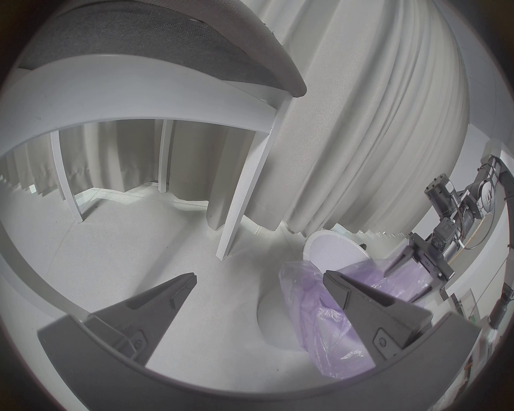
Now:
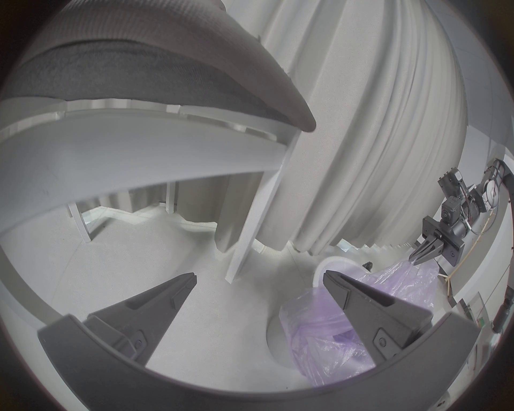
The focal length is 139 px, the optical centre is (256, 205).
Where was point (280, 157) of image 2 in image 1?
[269, 120]
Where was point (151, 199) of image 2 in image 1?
[143, 178]
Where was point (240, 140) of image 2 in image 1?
[221, 88]
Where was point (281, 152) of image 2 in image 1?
[271, 115]
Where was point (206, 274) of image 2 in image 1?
[197, 252]
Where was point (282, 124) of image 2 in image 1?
[272, 88]
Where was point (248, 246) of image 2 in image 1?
[238, 220]
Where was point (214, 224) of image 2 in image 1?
[206, 202]
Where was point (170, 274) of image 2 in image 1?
[161, 251]
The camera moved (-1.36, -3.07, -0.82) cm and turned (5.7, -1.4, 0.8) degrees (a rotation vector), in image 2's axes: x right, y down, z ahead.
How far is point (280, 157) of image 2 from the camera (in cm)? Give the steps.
Same point in image 1: (269, 120)
Lens distortion: too large to triangulate
Depth by eye ≈ 19.1 cm
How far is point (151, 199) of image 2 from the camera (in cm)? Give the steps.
Same point in image 1: (143, 178)
Lens distortion: too large to triangulate
Depth by eye ≈ 46.9 cm
